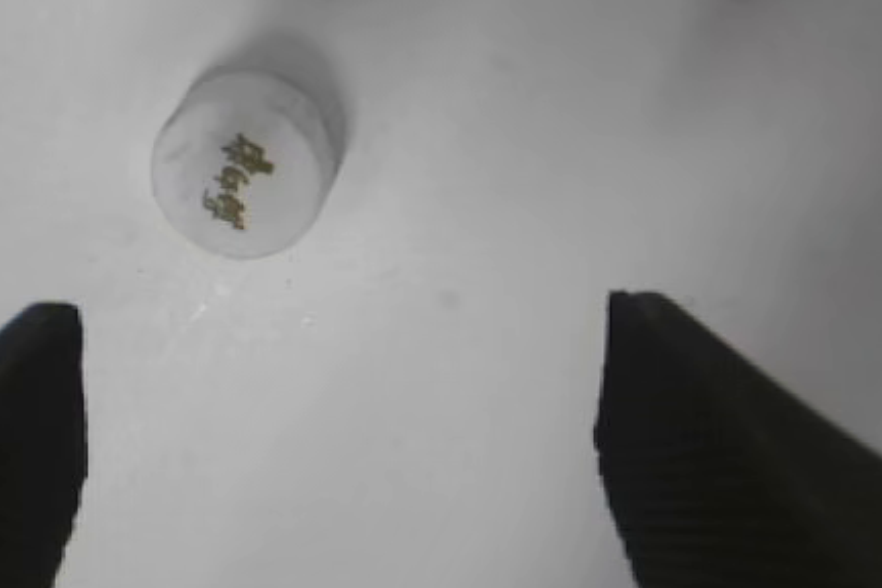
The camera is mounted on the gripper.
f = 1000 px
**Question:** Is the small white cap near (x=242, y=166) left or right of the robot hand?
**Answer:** left

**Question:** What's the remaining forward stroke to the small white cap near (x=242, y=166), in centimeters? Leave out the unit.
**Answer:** 4.8

